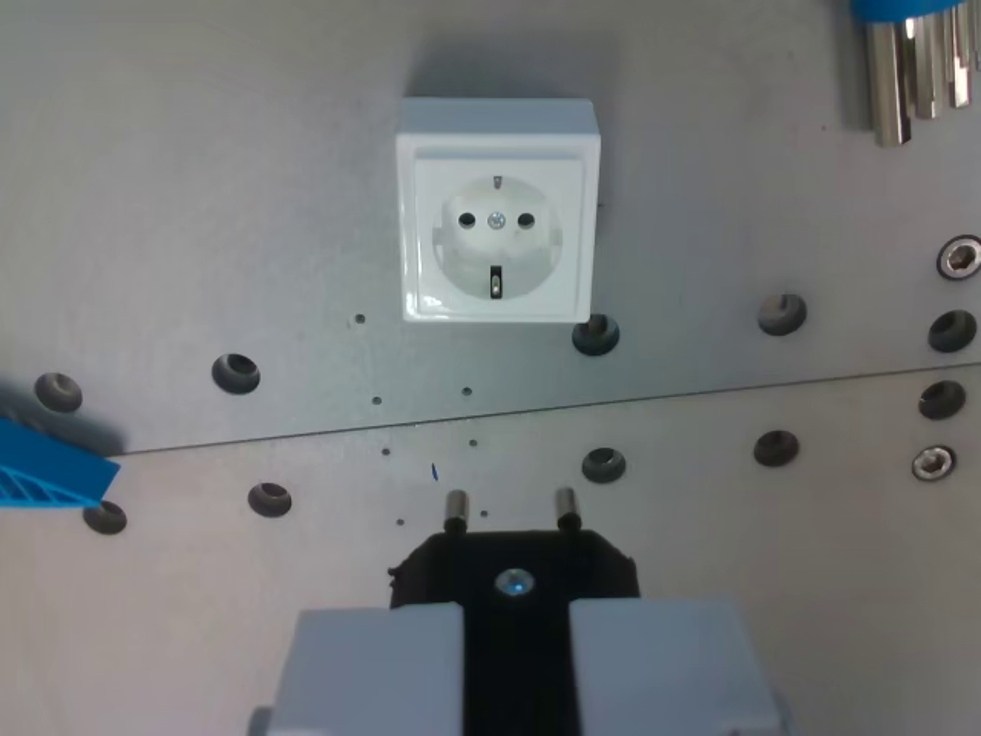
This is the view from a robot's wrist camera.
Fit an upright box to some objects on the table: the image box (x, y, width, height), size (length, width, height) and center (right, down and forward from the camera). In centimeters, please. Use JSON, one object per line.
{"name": "white power socket", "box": [397, 98, 204, 226], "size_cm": [6.1, 5.9, 5.3], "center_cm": [0.2, -5.4, 30.1]}

